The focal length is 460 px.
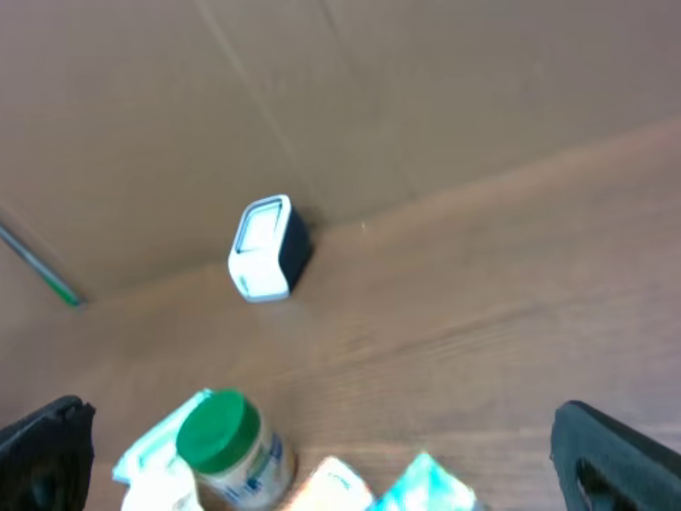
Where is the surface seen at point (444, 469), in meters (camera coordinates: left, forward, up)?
(-0.076, 0.336, -0.156)

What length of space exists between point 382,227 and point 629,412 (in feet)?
1.276

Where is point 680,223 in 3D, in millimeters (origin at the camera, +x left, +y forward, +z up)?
(-298, 405, 28)

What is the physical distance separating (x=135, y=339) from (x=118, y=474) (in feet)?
0.972

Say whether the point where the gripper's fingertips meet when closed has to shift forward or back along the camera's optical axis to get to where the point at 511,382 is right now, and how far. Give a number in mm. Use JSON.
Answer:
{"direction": "forward", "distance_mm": 269}

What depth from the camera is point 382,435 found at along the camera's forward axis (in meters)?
0.383

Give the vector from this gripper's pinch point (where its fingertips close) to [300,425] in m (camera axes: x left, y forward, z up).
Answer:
(0.037, 0.339, -0.125)

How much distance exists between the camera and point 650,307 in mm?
357

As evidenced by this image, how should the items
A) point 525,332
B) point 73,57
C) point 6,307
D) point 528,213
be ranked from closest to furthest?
point 525,332
point 528,213
point 73,57
point 6,307

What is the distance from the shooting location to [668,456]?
0.228 ft

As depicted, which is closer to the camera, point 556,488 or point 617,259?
point 556,488

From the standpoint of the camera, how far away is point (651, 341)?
335mm

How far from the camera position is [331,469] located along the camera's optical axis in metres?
0.348

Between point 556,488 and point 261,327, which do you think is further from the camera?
point 261,327

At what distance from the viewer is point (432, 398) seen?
0.389m

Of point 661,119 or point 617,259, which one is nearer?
point 617,259

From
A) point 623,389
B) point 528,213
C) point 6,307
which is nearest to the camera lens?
point 623,389

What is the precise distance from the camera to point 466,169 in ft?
2.035

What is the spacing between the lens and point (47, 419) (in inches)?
3.17

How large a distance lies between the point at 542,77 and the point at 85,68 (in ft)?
2.028

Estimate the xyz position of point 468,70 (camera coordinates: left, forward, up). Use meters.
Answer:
(-0.151, 0.540, 0.218)

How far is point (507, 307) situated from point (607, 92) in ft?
0.961

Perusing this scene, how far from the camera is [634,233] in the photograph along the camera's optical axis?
420 millimetres

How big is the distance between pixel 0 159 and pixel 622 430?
101.7 centimetres

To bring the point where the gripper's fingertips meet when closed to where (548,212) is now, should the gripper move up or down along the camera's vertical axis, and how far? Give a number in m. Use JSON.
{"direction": "up", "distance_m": 0.082}

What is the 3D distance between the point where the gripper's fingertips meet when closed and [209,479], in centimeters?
30.4

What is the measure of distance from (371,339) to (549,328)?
0.565 feet
